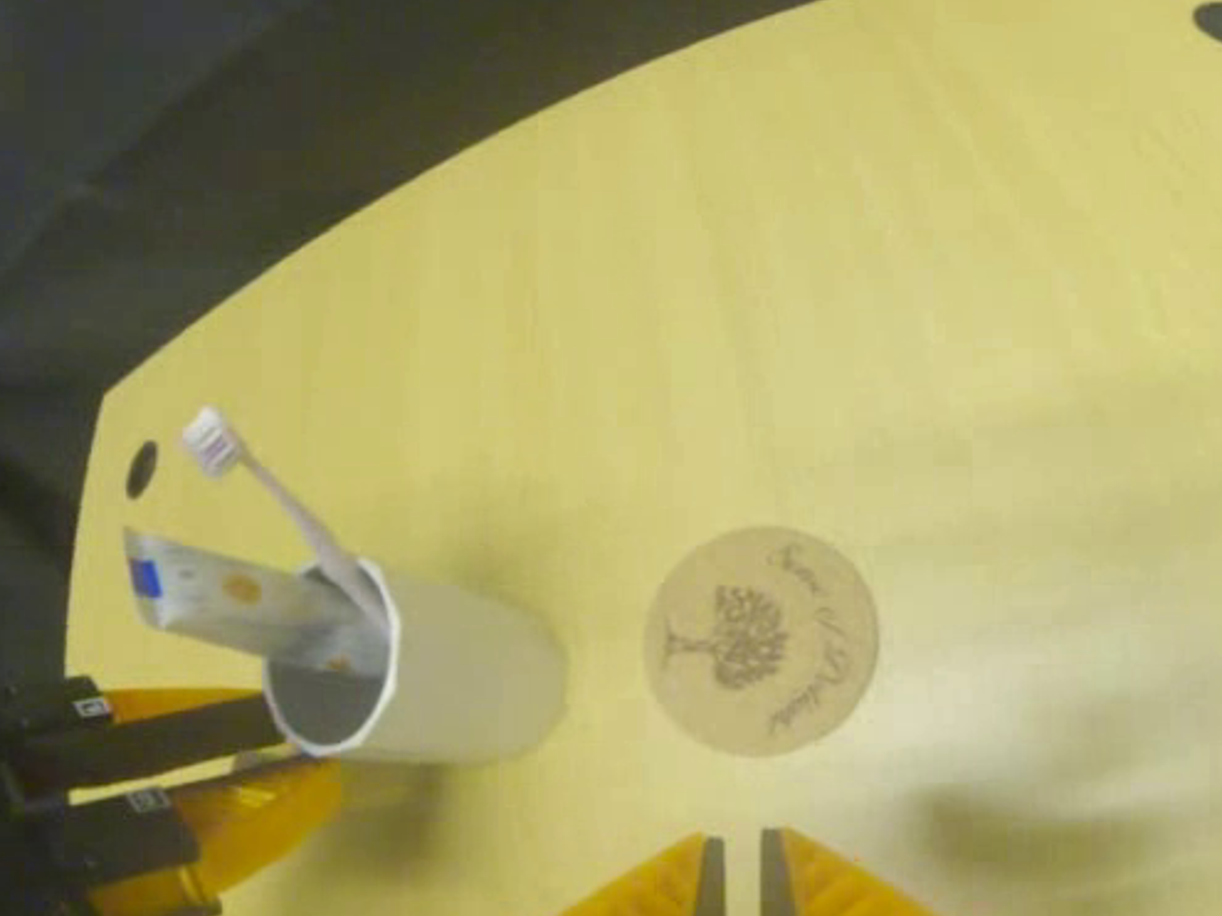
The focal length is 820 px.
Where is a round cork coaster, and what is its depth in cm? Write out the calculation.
Pixel: (764, 618)
Edges: (645, 641), (877, 641)
Apparent size = 877 − 645 = 232 px
True size ≈ 9.4 cm
Depth = focal length × true size / apparent size = 820 × 9.4 / 232 = 33.2 cm
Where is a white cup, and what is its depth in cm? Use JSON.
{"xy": [455, 704], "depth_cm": 27.7}
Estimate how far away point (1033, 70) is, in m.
0.349
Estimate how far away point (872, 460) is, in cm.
32.0
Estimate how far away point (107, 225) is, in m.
0.534
